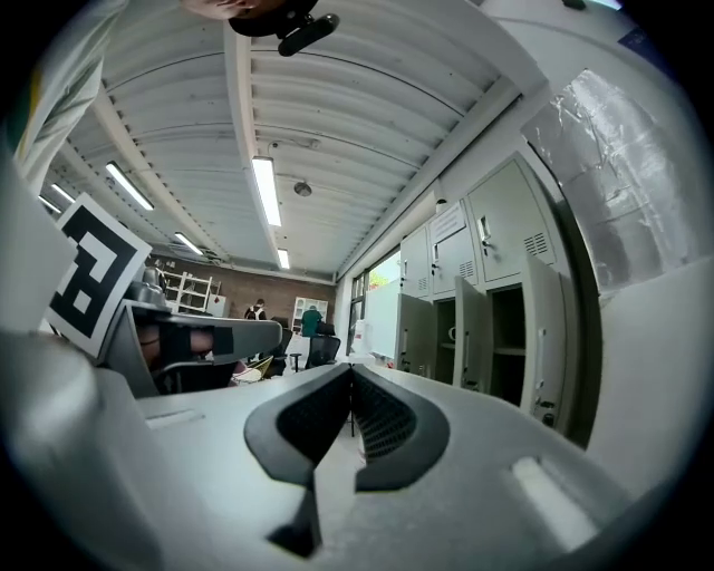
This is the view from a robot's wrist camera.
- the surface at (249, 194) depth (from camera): 1.99m.
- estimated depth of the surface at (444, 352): 0.74m.
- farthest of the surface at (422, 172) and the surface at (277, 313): The surface at (277, 313).
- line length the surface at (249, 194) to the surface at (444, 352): 2.79m.
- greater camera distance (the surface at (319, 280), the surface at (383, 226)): The surface at (319, 280).
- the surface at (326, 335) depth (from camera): 2.45m.
